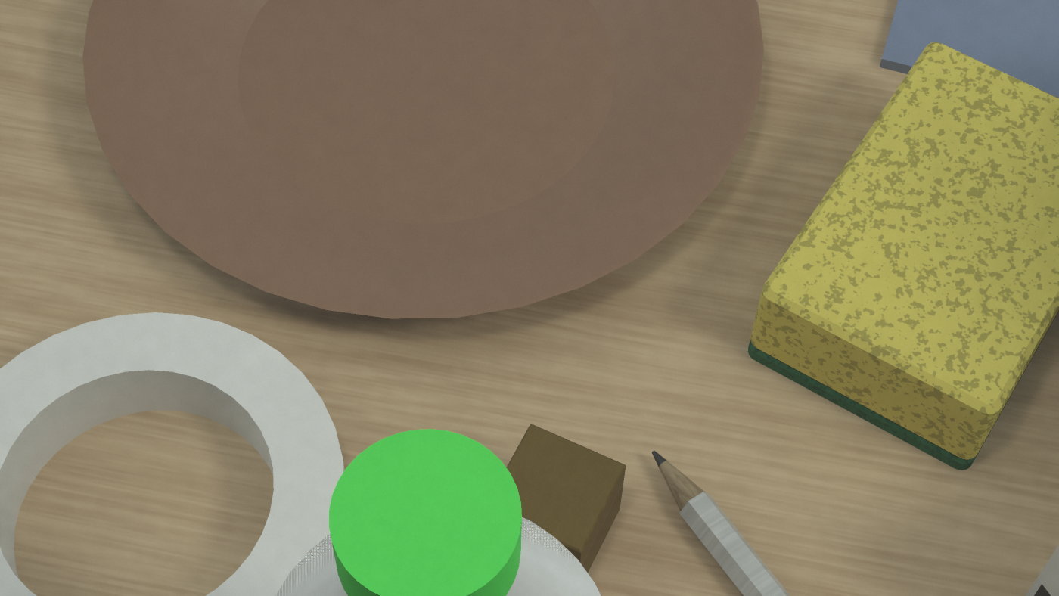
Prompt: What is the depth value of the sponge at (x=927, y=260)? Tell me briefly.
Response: Close to 0.510 m.

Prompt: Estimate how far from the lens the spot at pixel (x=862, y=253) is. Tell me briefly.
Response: About 0.511 m from the camera.

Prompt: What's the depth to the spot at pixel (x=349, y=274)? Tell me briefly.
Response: Maybe 0.529 m.

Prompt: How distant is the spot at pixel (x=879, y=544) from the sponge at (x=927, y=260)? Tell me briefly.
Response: Estimated: 0.083 m.

